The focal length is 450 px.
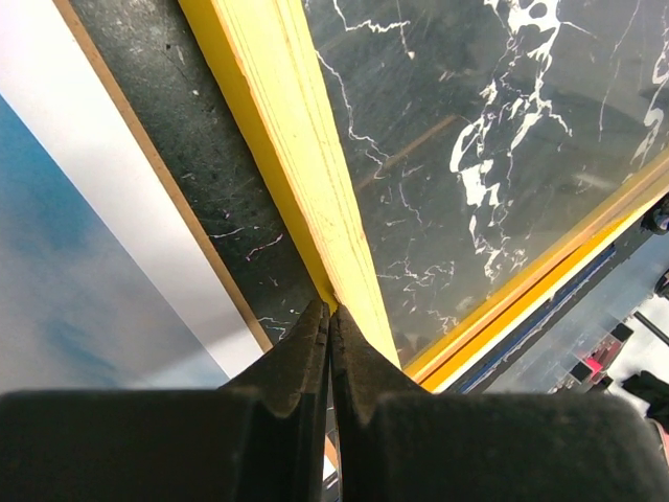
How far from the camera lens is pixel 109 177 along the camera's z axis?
92 mm

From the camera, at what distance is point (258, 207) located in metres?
0.13

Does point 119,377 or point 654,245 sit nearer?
point 119,377

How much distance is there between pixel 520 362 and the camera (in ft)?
1.51

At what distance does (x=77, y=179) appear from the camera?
0.09 meters

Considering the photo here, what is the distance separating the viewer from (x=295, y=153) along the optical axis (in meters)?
0.11

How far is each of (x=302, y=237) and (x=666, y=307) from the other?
2.41 m

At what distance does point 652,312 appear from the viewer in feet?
6.59

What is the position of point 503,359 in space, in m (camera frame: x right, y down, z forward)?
(0.151, 0.097, 0.402)

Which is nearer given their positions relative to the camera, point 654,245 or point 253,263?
point 253,263

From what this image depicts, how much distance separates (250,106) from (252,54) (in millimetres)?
11

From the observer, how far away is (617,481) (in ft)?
0.10

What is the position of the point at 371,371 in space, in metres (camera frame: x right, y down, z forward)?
(0.007, 0.023, 0.086)

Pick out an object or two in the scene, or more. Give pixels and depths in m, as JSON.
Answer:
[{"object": "thin brown board", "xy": [170, 188], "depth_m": 0.103}]

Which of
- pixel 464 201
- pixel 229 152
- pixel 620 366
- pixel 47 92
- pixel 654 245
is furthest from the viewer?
pixel 620 366

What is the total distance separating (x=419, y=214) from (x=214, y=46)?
0.11m

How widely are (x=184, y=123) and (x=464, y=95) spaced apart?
9.5 centimetres

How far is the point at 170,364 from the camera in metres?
0.14
